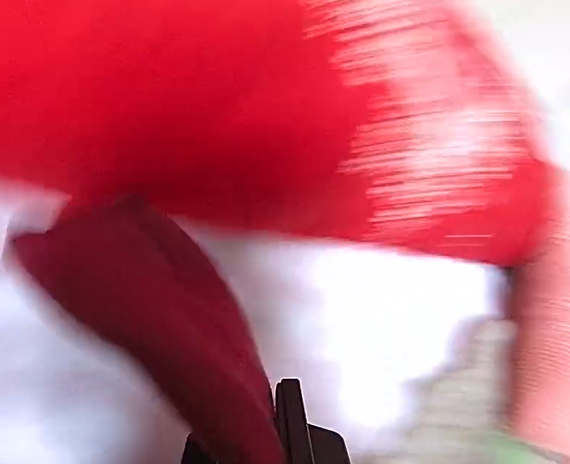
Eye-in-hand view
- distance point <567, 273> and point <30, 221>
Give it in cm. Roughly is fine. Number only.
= 54
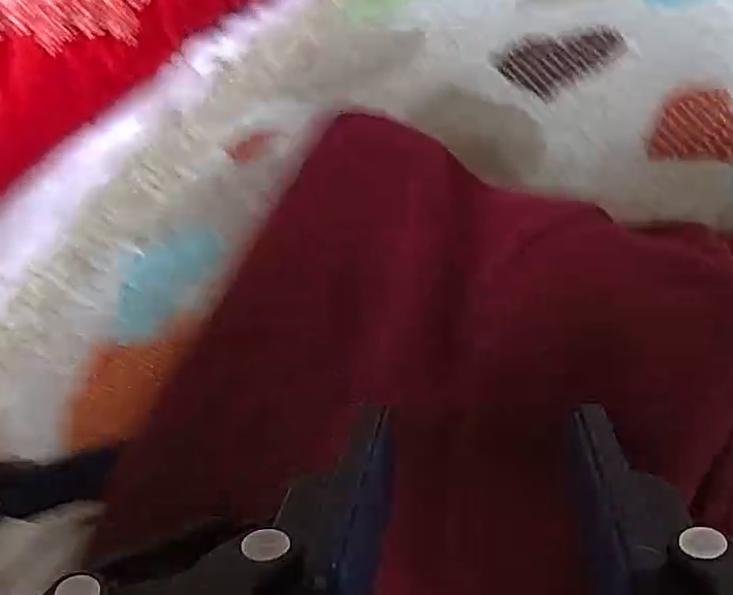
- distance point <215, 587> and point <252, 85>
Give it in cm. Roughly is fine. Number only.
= 49
